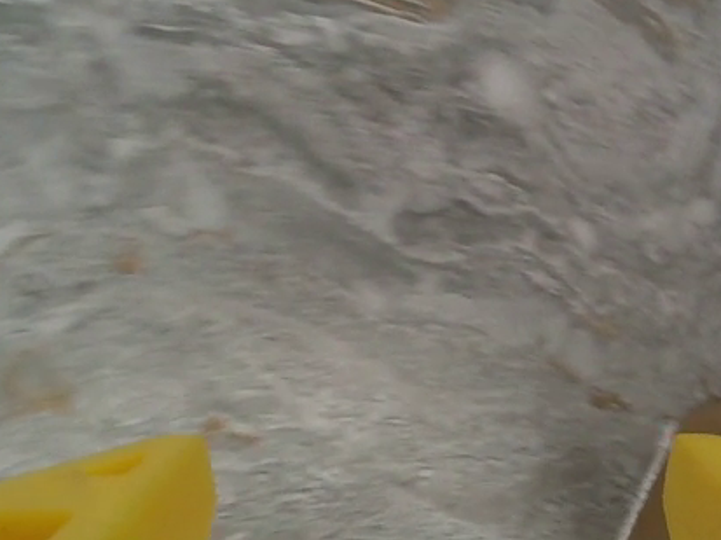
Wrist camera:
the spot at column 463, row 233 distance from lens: 18.1 cm.
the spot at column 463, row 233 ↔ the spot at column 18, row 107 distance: 11.5 cm.
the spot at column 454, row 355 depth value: 17.5 cm.
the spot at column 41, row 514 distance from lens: 7.6 cm.
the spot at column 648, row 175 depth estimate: 19.3 cm.
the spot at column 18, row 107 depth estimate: 17.1 cm.
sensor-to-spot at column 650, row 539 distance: 17.2 cm.
